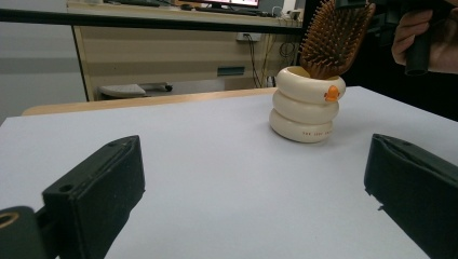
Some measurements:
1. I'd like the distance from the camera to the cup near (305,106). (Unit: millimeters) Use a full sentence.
In this image, the depth of the cup near (305,106) is roughly 333mm.
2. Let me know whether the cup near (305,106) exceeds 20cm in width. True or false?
False
